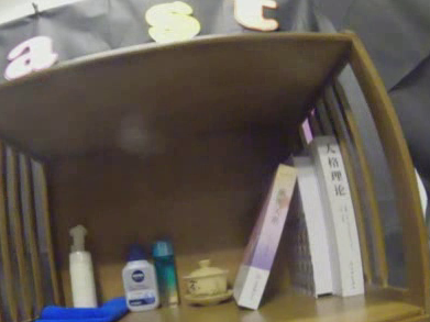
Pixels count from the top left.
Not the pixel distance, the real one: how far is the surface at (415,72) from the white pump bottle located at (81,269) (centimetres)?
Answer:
about 102.2 cm
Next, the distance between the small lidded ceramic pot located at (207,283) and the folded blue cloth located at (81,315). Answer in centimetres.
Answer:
about 21.8 cm
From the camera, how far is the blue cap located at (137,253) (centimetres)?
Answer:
about 61.1 cm
